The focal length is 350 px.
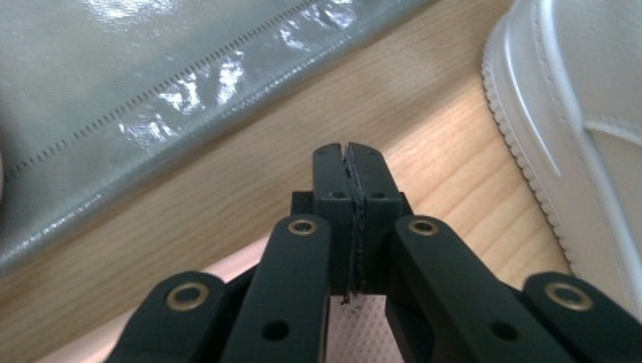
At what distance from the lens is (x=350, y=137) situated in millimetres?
140

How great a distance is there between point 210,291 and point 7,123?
11.4cm

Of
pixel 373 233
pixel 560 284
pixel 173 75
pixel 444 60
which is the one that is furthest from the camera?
pixel 444 60

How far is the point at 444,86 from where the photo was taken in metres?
0.153

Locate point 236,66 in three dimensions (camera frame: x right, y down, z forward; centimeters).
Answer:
(-3.3, -4.5, 13.8)

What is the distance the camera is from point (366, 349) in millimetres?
121

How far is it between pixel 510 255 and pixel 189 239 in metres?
0.122

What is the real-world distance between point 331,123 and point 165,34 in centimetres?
7.4

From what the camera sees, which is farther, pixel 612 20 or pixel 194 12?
pixel 194 12

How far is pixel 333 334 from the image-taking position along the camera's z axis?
0.121 metres

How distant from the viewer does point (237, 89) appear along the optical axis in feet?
0.444

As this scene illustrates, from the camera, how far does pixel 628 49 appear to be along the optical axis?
3.77 inches

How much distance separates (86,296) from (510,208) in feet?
0.522

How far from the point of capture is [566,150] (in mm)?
121

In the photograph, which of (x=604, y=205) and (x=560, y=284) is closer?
(x=560, y=284)

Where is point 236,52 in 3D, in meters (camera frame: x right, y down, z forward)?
(-0.034, -0.052, 0.140)

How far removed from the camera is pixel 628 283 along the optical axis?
0.357 ft

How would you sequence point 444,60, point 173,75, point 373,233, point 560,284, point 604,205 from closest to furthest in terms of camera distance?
1. point 560,284
2. point 373,233
3. point 604,205
4. point 173,75
5. point 444,60

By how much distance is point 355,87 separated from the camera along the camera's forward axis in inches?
5.77

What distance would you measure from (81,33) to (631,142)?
0.189 meters

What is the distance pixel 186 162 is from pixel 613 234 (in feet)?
0.479

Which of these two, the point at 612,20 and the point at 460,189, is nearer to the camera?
the point at 612,20

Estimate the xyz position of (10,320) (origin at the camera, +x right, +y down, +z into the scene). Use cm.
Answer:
(-9.7, 4.3, 10.9)
